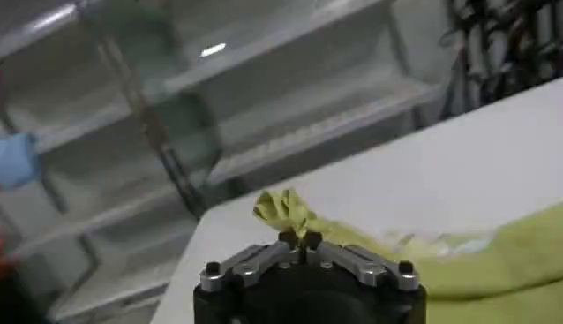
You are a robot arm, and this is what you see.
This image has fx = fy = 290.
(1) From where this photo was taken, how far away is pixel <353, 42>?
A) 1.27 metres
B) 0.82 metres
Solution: A)
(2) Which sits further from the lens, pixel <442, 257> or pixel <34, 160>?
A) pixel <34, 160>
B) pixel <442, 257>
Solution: A)
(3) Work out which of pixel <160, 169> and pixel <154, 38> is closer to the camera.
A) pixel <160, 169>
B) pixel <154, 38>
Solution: B)
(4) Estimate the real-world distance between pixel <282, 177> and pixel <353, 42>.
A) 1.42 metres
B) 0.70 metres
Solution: B)
